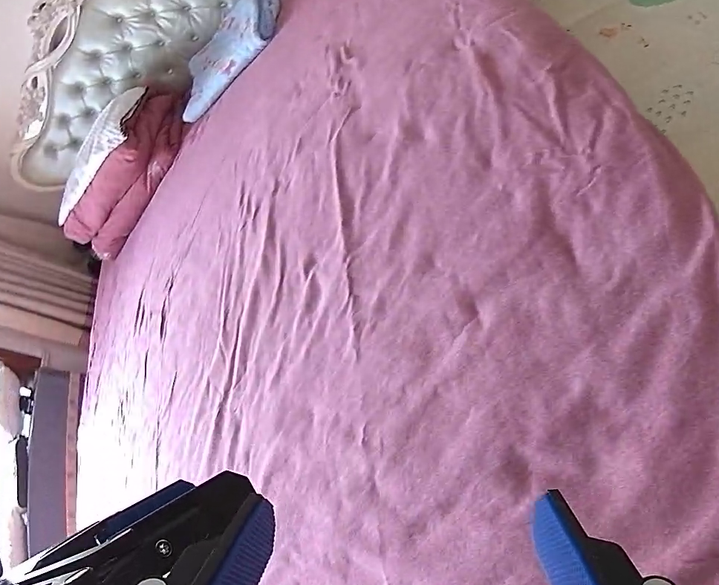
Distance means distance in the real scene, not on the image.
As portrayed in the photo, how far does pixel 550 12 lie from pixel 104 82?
1781 mm

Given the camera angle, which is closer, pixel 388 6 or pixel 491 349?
pixel 491 349

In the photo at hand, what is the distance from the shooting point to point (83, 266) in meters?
2.373

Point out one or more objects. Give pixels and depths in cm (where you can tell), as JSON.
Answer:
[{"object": "blue pillow", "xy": [235, 50], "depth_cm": 134.6}, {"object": "headboard", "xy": [145, 10]}, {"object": "bed", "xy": [443, 255], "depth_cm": 47.0}]

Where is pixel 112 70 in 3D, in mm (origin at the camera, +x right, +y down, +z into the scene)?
(-1084, -1026, 1626)

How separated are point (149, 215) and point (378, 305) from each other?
139.2cm

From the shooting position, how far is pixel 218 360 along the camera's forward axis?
75.6cm

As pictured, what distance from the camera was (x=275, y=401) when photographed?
1.953 feet

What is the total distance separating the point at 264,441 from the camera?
23.12 inches

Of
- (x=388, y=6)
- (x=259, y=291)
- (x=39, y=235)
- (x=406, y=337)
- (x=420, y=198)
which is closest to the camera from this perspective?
(x=406, y=337)

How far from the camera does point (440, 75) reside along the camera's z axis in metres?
0.583

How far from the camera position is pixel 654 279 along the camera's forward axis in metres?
0.308

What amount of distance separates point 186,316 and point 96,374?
946 mm

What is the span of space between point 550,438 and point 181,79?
2.009m

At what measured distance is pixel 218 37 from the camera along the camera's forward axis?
1.539 metres

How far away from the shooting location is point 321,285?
23.75 inches

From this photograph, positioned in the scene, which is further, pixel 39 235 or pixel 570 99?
pixel 39 235

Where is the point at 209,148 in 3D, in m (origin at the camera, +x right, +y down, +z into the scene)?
(-0.449, -0.444, 1.273)
